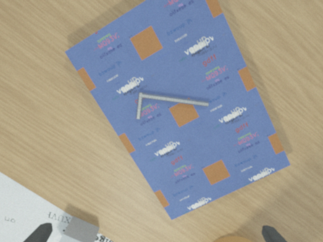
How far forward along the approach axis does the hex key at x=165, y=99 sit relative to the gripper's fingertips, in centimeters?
I'd say 22.7cm.
